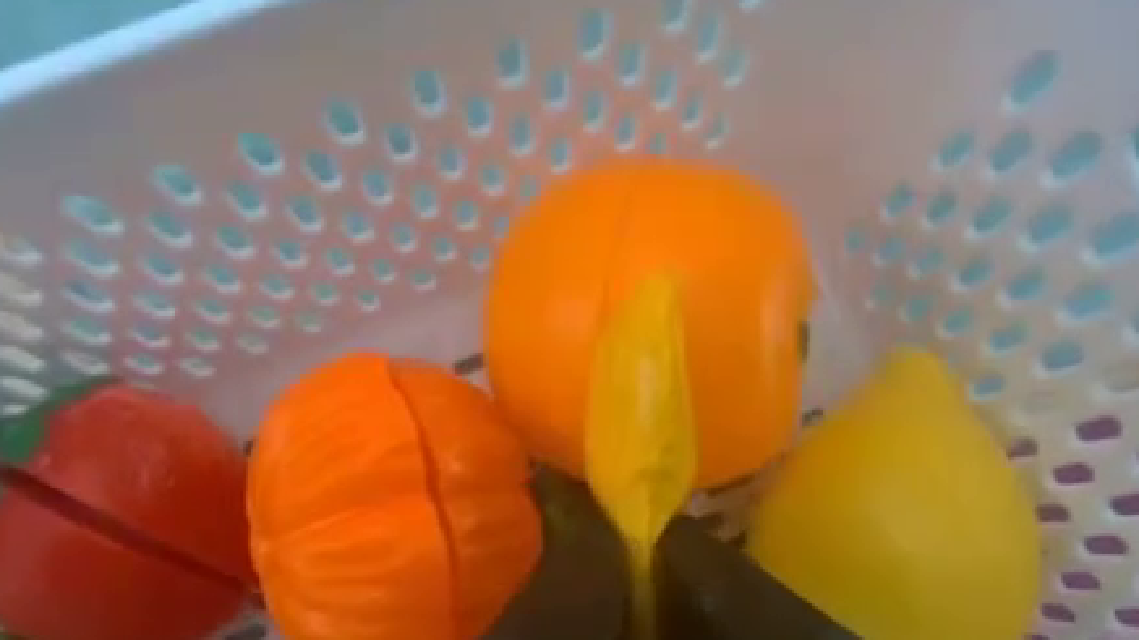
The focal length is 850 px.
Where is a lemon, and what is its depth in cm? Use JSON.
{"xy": [897, 526], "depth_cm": 12.2}
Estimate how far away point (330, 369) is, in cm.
11.5
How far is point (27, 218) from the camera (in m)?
0.101
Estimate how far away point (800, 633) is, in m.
0.073
